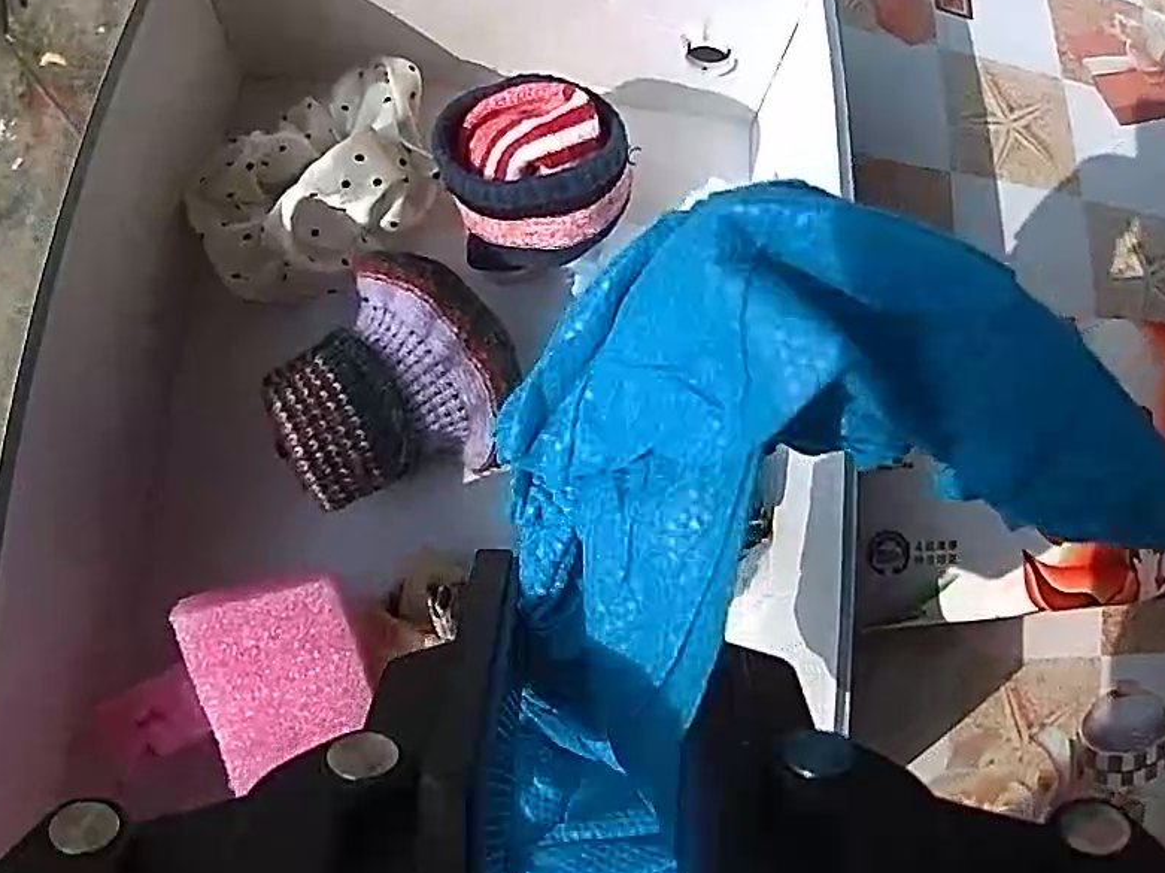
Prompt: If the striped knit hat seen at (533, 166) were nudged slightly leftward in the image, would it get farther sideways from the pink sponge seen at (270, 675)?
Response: no

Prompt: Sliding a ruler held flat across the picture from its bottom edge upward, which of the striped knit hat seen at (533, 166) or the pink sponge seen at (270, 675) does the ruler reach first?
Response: the pink sponge

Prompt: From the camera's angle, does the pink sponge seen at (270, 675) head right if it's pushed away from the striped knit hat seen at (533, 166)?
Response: no

